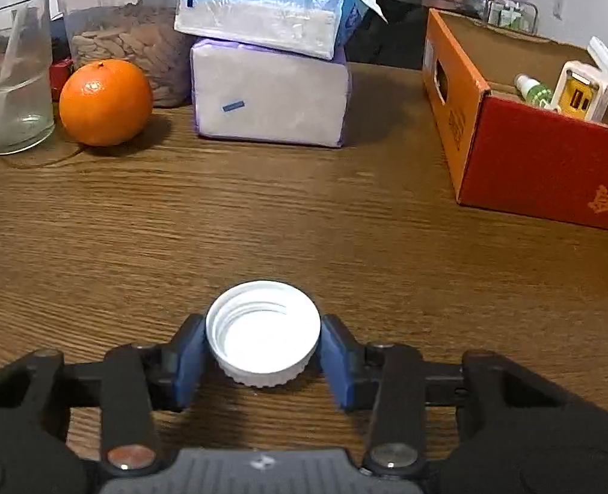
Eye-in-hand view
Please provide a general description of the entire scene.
A gripper with dark fingers holds a ribbed, round cap above or upon a brown wood-grain table. Behind it are a round citrus fruit, a glass vessel, a container of brown pieces and stacked soft packages. An open cardboard box holding several small items stands to the right.

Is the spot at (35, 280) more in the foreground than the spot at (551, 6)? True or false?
True.

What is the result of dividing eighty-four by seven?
Eighty-four divided by seven equals twelve.

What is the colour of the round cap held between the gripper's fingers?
White

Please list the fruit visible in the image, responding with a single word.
Orange

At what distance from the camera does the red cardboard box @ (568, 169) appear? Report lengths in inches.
It's roughly 8.8 inches from the lens.

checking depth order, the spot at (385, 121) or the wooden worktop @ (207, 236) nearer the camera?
The wooden worktop @ (207, 236), it seems.

